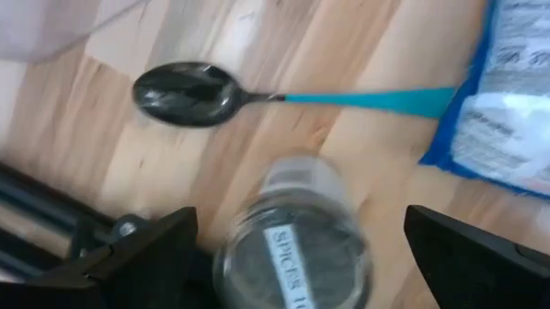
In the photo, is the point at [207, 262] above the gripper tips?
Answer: no
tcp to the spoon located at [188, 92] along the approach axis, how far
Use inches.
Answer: 3.7 inches
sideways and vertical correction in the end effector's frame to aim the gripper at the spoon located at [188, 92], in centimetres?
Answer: left: 6.7 centimetres, up: 3.6 centimetres
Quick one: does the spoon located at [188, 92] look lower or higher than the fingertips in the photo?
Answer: higher
